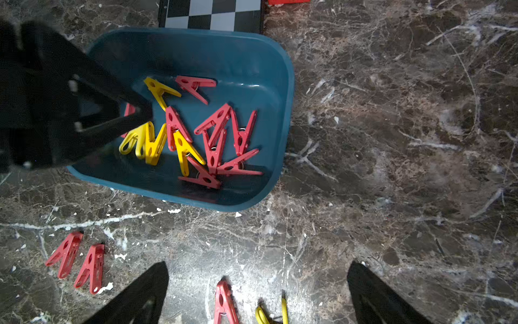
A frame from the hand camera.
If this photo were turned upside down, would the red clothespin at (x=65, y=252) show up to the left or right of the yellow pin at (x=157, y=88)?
right
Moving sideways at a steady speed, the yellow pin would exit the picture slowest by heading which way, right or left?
right
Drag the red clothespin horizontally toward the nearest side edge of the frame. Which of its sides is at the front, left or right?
left
